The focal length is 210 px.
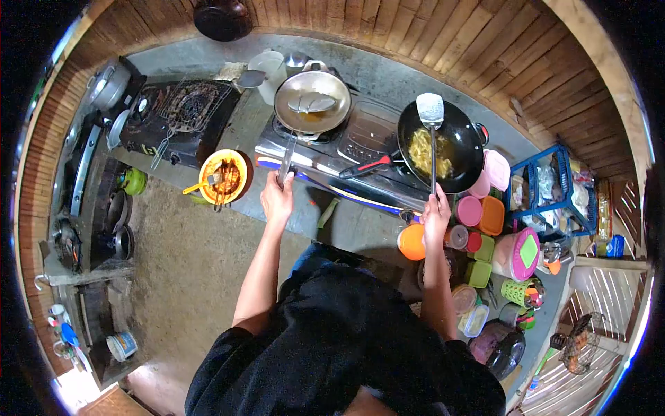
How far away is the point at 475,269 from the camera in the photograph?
71.2cm

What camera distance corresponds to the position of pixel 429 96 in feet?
1.523

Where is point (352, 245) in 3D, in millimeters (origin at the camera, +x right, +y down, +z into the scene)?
(61, 108, 774)

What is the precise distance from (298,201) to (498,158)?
87.0 centimetres

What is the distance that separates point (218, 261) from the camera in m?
1.372

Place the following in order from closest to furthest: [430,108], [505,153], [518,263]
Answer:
[430,108]
[518,263]
[505,153]

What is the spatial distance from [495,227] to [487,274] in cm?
20.2

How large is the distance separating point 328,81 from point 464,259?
32.65 inches

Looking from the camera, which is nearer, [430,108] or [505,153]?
[430,108]

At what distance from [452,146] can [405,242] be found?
37.7 cm

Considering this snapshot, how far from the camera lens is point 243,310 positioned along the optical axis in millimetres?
357

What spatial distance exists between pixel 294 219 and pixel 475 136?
718mm

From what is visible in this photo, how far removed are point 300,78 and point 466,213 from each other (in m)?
0.746

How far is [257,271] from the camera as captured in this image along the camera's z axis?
0.396 m

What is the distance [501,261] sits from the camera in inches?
26.22

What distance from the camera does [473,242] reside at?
26.94 inches

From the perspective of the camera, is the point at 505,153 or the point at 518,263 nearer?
the point at 518,263

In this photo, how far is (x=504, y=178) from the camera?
71.0 centimetres

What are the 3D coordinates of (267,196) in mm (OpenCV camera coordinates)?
(-152, -43, 460)

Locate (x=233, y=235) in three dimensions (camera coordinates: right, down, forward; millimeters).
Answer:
(-726, 139, 1381)

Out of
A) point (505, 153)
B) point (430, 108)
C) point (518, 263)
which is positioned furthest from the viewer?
point (505, 153)

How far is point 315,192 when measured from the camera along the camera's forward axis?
0.762 metres
